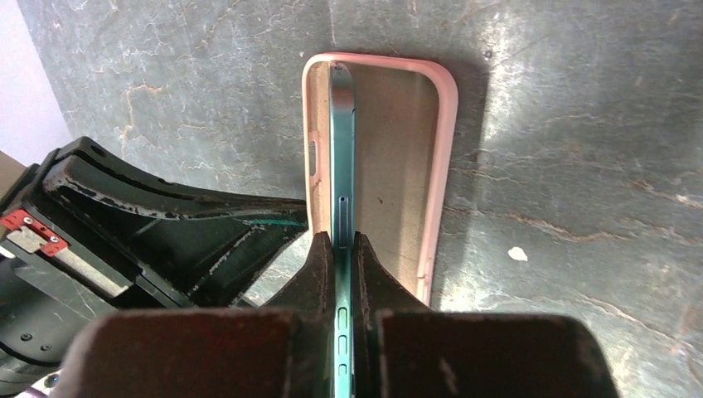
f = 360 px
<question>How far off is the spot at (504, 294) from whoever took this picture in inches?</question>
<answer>~6.1 inches</answer>
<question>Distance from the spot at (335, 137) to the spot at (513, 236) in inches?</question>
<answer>~3.4 inches</answer>
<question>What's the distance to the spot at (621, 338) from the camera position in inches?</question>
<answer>~5.1 inches</answer>
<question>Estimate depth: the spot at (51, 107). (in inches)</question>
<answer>~21.4 inches</answer>
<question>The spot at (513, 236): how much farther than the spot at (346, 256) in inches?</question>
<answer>~1.1 inches</answer>
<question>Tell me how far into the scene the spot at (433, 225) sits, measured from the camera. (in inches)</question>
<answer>~6.3 inches</answer>
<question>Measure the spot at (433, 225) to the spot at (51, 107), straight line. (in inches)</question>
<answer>~25.4 inches</answer>
